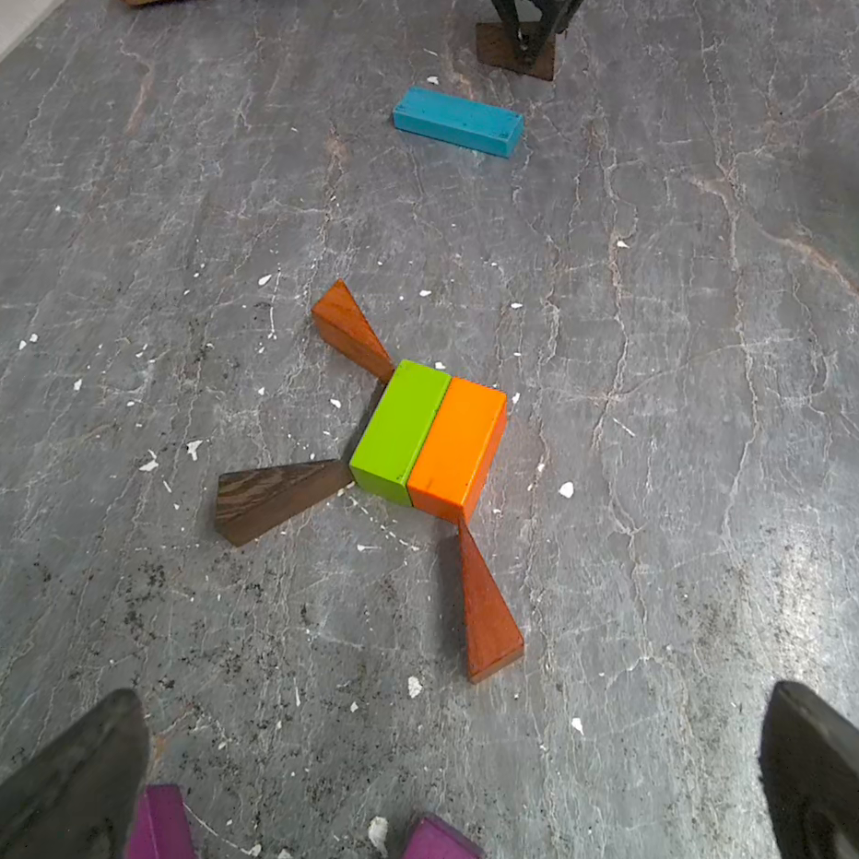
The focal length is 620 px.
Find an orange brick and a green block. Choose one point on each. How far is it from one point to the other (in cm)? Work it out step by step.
Orange brick: at (446, 482), depth ≈ 28.7 cm
Green block: at (409, 405), depth ≈ 30.9 cm
Gap in the image plane ≈ 3.7 cm
Depth gap = 30.9 - 28.7 = 2.2 cm
Total distance = √(gap in the image plane² + depth gap²) = √(3.7² + 2.2²) = 4.3 cm
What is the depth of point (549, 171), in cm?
42.2
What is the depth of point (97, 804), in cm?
8.3
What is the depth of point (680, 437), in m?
0.321
